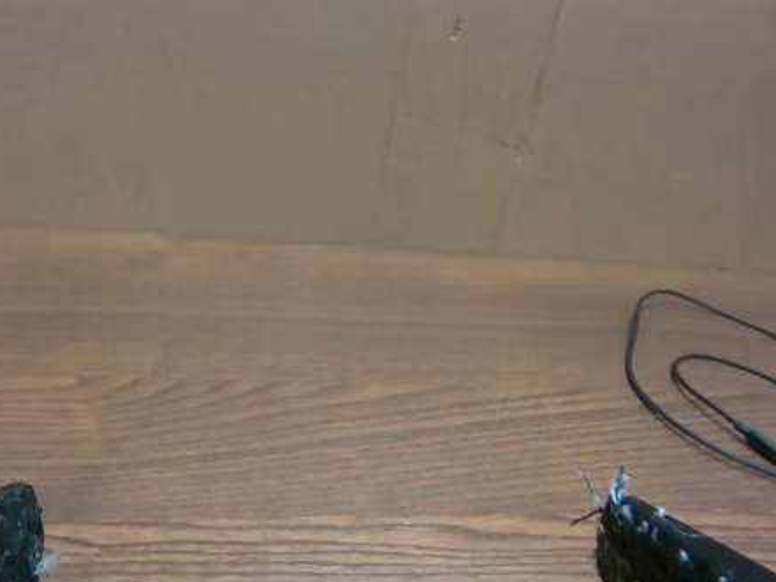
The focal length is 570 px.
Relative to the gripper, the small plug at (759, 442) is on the right.
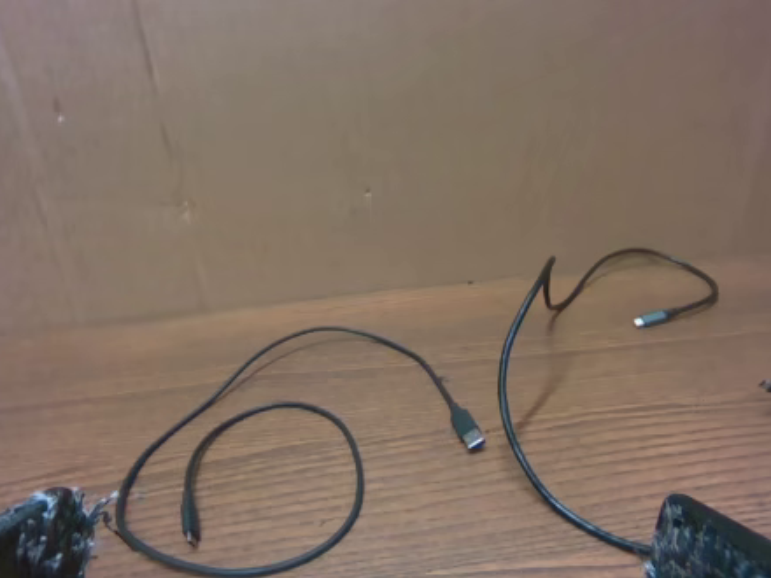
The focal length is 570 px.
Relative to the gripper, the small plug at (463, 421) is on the right.
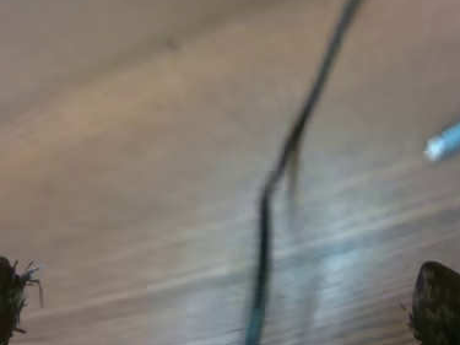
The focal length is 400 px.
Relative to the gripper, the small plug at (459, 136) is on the right.
